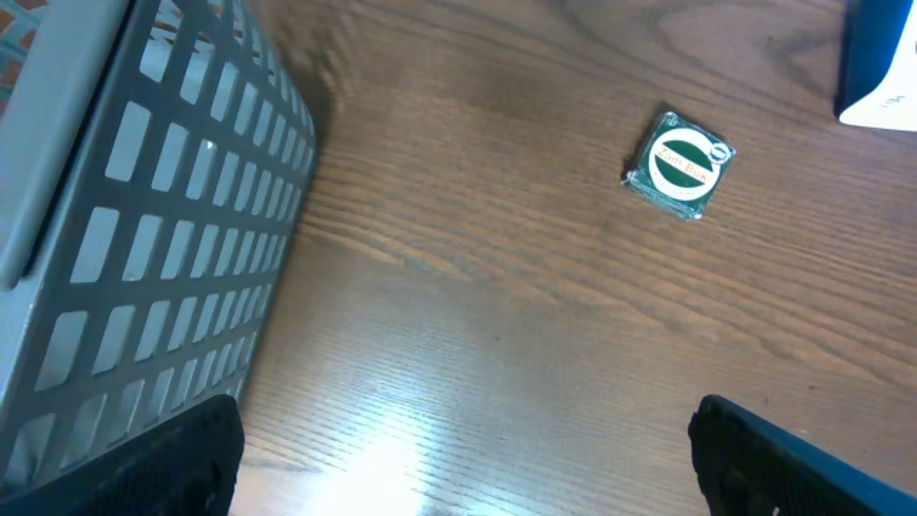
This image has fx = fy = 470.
The real-world width of the green-and-white round label at 685,156 is close to 56 mm.
When the green-and-white round label at 685,156 and the grey slatted basket at 169,192 are compared by camera distance, the farther is the green-and-white round label.
